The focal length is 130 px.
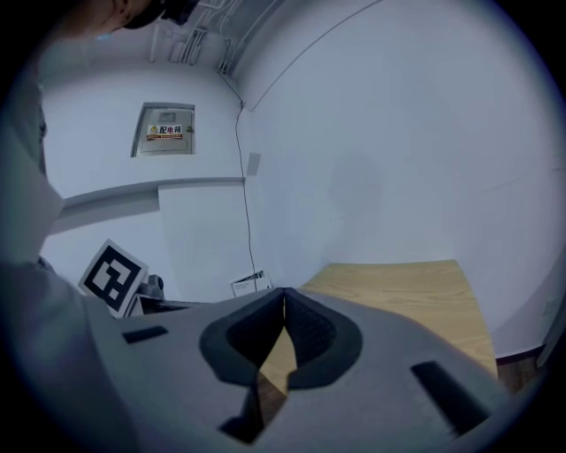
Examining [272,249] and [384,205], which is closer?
[384,205]

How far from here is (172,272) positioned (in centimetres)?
67.2

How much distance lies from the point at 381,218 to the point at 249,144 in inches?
40.93

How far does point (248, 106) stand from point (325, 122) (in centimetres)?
94.3

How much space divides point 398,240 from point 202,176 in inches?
46.55

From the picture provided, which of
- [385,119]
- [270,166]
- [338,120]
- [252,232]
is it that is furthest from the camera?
[252,232]

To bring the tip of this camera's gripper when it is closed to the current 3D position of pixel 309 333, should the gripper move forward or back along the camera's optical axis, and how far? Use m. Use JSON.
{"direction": "back", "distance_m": 0.036}

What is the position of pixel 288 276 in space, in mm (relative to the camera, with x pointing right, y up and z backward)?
(37, -420, -1017)

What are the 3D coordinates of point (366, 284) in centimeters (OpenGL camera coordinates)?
(29.5, -21.8, -40.9)

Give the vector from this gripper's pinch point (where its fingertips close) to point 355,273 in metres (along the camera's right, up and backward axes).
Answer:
(0.311, -0.162, -0.406)

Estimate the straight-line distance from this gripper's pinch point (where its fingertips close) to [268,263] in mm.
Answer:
1044

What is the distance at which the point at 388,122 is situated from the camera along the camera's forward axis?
14.99 inches

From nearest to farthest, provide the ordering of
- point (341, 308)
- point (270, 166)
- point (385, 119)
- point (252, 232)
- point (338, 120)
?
point (341, 308) < point (385, 119) < point (338, 120) < point (270, 166) < point (252, 232)

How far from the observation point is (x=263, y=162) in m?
1.010

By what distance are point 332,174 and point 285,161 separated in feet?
1.164

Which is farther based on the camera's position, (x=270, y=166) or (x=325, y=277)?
(x=270, y=166)

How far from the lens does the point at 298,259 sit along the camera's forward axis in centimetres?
90.3

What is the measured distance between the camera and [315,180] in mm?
703

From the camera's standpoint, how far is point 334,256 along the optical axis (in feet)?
2.280

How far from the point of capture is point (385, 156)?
43.3 cm

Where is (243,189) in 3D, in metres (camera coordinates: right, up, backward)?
(-0.335, 0.281, -1.065)

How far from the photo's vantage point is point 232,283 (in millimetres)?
898

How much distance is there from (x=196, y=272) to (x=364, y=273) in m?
0.963

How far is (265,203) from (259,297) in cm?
101.0

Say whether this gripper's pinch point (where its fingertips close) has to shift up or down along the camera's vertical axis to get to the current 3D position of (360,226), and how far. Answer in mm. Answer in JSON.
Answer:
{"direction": "up", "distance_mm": 42}

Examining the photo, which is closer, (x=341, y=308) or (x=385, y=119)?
(x=341, y=308)

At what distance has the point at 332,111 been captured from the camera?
0.539 meters
